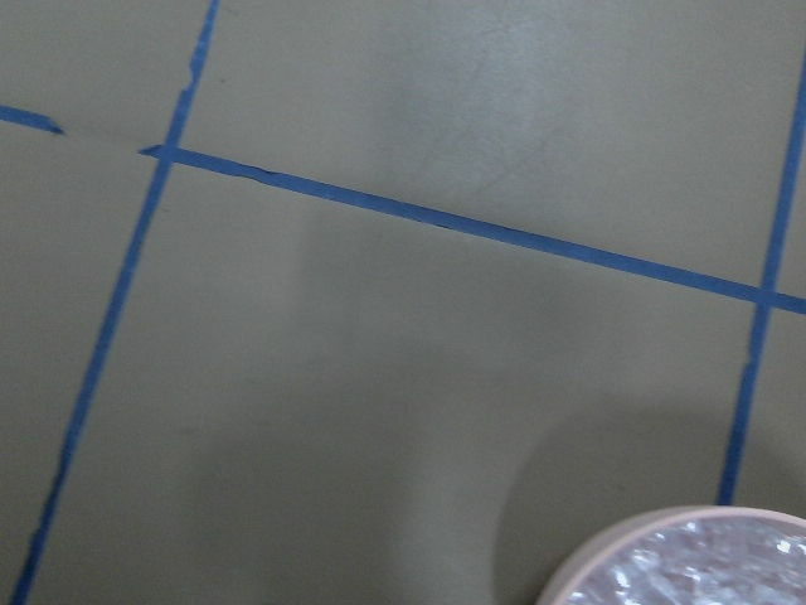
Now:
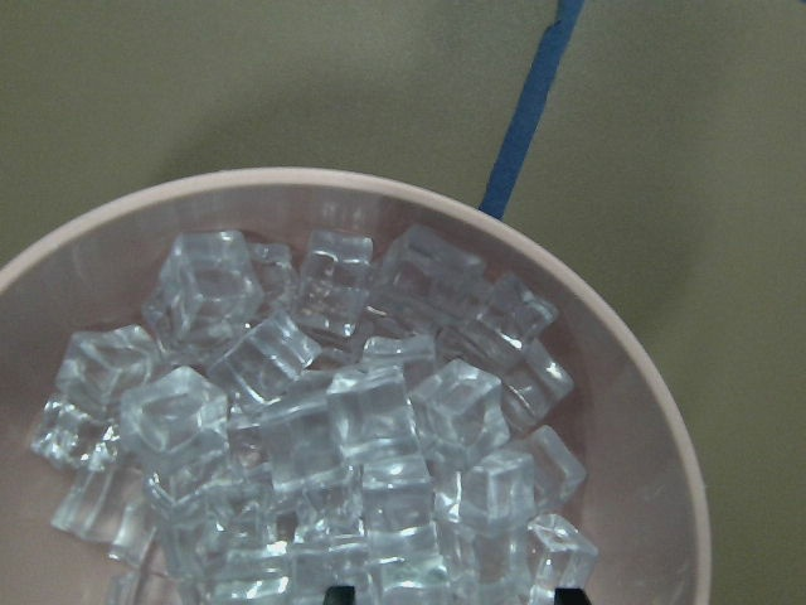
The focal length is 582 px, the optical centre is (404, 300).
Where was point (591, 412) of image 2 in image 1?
out of view
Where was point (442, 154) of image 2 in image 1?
[696, 444]
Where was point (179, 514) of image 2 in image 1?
out of view
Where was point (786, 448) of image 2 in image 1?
out of view
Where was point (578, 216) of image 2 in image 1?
[785, 473]
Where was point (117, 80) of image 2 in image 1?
[498, 420]
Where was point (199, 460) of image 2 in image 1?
out of view
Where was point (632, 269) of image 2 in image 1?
out of view
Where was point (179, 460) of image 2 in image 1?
out of view
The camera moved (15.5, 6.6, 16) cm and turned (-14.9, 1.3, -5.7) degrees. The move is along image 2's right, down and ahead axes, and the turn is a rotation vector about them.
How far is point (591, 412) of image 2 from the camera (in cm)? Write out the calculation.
Match in image 1: out of view, so can't triangulate
Depth ≈ 17.9 cm
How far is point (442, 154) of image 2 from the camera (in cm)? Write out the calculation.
Match in image 1: (696, 444)
Lens distortion: small
Without the rotation = (696, 444) rotated by (14.9, -1.3, 5.7) degrees = (662, 315)
Parallax in x = 662 - 442 = 220 px
Pixels from centre = 662 - 404 = 258 px
Depth = (focal length · move right - pixels from centre · move ahead) / parallax = (582 · 15.5 - 258 · 16) / 220 = (9021 - 4128) / 220 = 4893 / 220 = 22.2 cm
